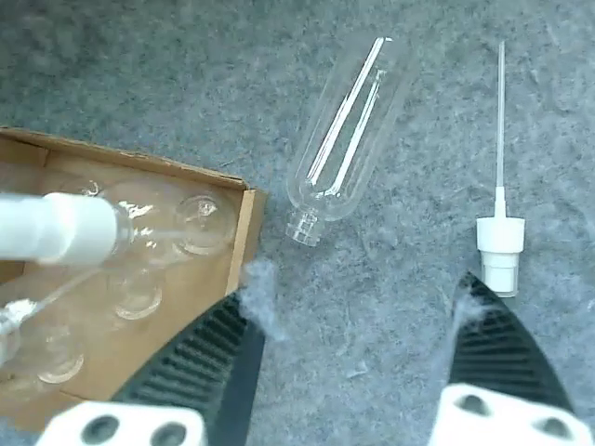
Input: I'd like the distance from the camera to the cardboard box near [244, 233]. I need it in m. Answer in a sentence.
Output: It's roughly 0.208 m from the lens.
Input: Compute the depth of point [62, 229] in camera coordinates. I need it in m. Tell me briefly.
Output: Looks like 0.127 m.
Input: How far away from the viewer does point [104, 308] sit? I need it in m. Answer in a sentence.
Output: It's about 0.263 m away.
Input: Could you check which is nearer to the camera, point [122, 36] or point [587, 217]? Answer in a sentence.
Output: I'd say point [587, 217].
Input: How far off is point [5, 341] from whoever took this picture? I need it in m. Answer in a sentence.
Output: It's roughly 0.252 m from the lens.
Input: How far does the camera sit from point [160, 232]? I need it in m. Tell me briefly.
Output: 0.256 m from the camera.
